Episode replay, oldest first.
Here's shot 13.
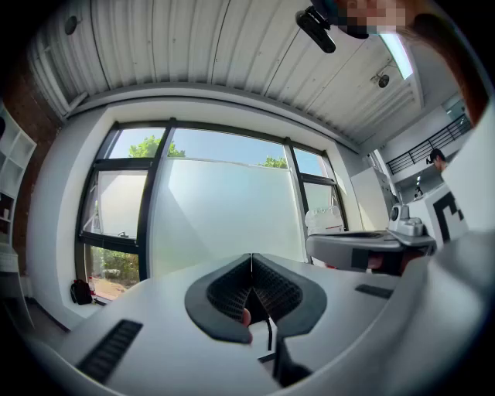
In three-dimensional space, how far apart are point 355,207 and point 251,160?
~169.3 centimeters.
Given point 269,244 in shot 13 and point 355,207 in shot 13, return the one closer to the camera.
Point 269,244 in shot 13.
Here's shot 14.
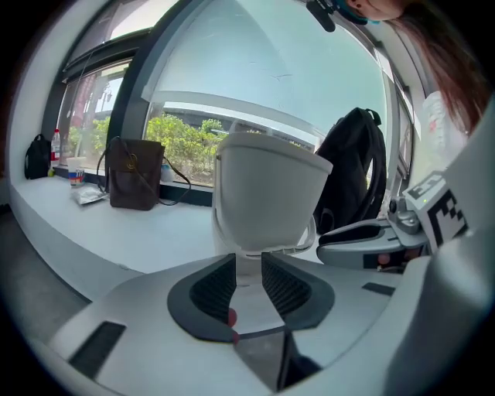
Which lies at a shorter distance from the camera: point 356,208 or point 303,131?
Point 356,208.
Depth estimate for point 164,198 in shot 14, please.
~35.8 centimeters.
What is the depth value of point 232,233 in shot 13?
~109.9 centimeters.
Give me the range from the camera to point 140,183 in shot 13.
~98.7 centimeters.
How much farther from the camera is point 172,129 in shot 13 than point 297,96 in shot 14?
79.7 centimeters.
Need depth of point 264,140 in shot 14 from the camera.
~10.9 centimeters.
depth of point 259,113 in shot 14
~40.3 centimeters.
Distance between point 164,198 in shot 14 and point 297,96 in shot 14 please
~68.2 centimeters.
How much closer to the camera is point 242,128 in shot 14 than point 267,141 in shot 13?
123.9 centimeters.
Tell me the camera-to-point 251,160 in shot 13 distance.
~146.4 centimeters.
